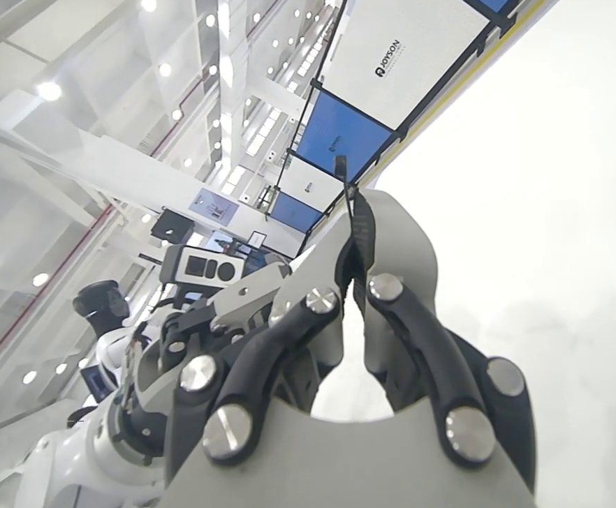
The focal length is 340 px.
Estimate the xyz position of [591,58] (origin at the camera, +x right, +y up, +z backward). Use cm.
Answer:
(22.6, 15.5, -19.7)

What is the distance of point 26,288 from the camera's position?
563.2 centimetres

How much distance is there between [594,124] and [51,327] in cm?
755.2

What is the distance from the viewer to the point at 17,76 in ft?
12.350

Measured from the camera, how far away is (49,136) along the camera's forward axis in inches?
158.74

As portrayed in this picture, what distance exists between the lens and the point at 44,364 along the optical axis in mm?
6426

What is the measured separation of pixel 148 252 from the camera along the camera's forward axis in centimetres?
617.0

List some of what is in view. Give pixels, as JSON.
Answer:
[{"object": "zip tie", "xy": [343, 165]}]

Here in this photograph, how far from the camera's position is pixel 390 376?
88 millimetres

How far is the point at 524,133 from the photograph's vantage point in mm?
245

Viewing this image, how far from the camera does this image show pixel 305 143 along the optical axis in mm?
3803

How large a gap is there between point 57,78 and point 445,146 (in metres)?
5.301

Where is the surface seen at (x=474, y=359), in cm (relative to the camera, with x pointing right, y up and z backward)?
(4.1, -2.5, -7.3)

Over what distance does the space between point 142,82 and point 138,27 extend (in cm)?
79.7

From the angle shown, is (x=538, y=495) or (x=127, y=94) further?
(x=127, y=94)

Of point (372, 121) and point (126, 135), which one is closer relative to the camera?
point (372, 121)

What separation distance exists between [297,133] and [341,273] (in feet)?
13.000

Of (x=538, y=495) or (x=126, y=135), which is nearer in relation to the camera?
(x=538, y=495)
